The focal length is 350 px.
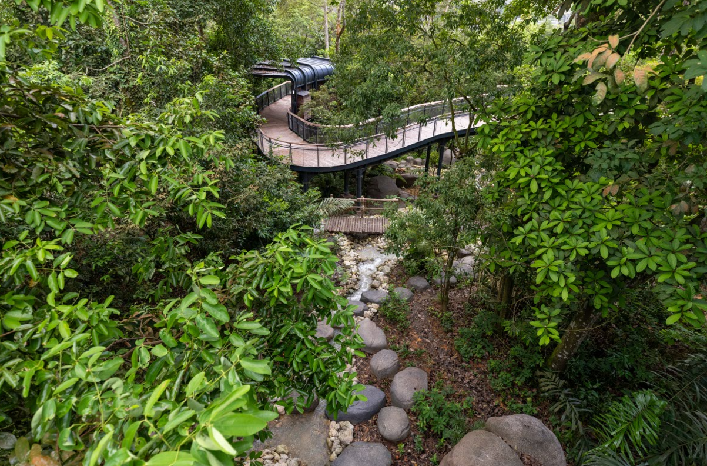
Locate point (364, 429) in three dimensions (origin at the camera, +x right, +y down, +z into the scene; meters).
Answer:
(0.15, 2.81, 4.97)

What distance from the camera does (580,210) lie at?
3.07 meters

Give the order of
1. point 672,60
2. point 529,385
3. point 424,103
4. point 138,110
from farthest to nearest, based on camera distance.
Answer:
point 424,103 → point 138,110 → point 529,385 → point 672,60

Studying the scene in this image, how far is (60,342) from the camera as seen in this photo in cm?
148

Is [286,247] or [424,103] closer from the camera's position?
[286,247]

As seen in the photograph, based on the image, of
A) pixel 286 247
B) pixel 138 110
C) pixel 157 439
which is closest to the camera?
pixel 157 439

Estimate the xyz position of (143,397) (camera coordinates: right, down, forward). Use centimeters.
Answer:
(-74, 58, 123)

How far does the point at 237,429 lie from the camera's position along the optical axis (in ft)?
2.90

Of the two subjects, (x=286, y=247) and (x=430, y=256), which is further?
(x=430, y=256)

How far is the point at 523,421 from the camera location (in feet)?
13.8

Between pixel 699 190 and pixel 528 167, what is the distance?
1263mm

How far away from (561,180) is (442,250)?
3.83m

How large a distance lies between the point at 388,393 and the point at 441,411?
873 millimetres

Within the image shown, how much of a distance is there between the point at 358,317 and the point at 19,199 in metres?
5.85

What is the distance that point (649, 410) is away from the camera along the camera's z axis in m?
3.63

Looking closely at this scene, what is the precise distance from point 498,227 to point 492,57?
2852mm

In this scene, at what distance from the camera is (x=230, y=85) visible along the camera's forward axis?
7038 millimetres

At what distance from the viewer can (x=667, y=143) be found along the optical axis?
9.33 feet

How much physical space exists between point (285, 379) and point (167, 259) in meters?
1.16

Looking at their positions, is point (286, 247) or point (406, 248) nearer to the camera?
point (286, 247)

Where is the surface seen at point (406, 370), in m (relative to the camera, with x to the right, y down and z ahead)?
(0.85, 2.18, 5.55)

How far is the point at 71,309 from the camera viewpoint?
1.47 metres

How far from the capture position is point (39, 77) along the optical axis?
165 inches
